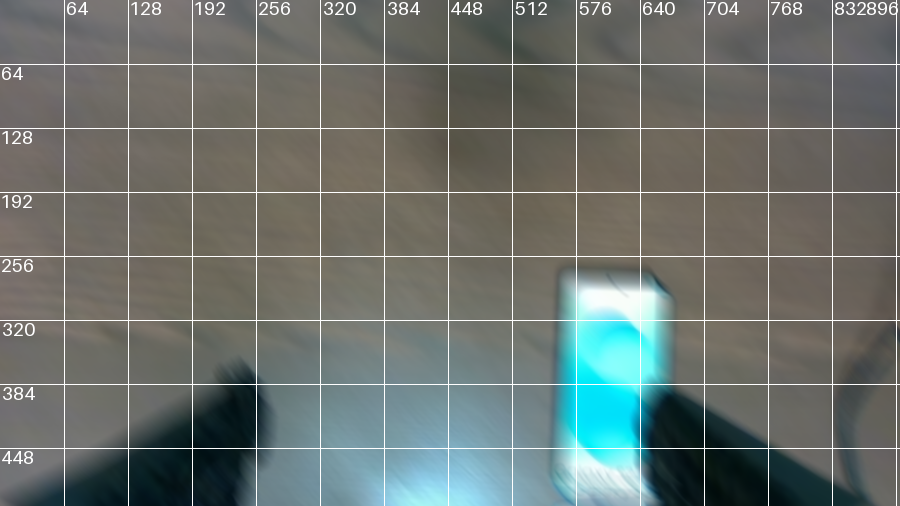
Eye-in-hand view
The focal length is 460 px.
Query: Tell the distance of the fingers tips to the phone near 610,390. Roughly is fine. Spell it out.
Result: twenty-seven centimetres
